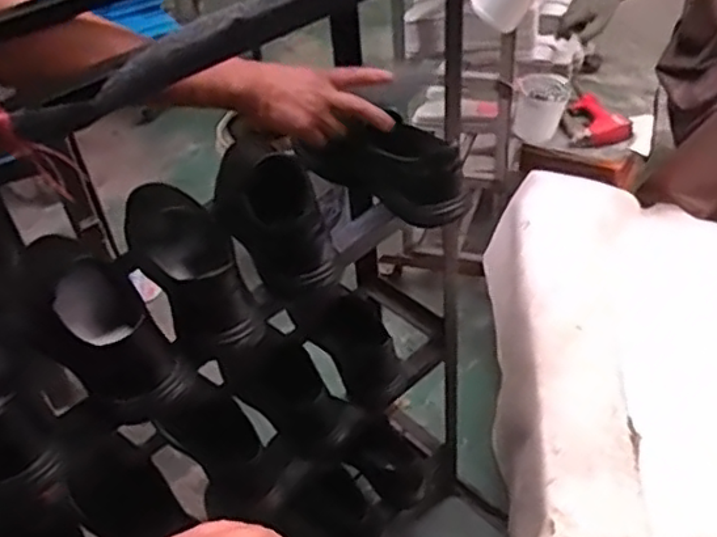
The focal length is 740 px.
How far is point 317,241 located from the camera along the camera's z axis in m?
0.75

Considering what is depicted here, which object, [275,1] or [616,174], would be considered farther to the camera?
[616,174]

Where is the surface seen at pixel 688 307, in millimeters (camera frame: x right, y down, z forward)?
(579, 68, 1275)

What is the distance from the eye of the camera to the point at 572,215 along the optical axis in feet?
4.82

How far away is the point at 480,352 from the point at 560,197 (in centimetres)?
38.6

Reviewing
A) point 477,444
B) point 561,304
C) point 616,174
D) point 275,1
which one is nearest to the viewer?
point 275,1

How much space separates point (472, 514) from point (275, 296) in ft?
2.44

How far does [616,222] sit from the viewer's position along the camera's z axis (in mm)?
1515

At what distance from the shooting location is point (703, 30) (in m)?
1.64

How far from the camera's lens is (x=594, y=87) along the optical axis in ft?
7.67

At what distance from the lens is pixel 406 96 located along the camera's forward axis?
1.51 metres

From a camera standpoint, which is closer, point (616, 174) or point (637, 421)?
point (637, 421)

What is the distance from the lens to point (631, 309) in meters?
1.23

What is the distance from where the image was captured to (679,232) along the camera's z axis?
1.58 meters

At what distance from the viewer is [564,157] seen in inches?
64.07

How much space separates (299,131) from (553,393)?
22.18 inches

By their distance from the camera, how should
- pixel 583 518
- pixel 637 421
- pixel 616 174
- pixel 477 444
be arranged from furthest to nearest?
1. pixel 616 174
2. pixel 477 444
3. pixel 637 421
4. pixel 583 518

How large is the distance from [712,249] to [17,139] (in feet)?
4.58

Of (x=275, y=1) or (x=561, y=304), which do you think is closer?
(x=275, y=1)

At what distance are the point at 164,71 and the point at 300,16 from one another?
144mm

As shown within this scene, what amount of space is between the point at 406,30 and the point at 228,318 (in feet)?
2.91

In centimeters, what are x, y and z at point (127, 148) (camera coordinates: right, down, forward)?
(-73.6, -38.3, 239.1)

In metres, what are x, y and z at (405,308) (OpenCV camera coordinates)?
(0.077, 0.065, 1.194)
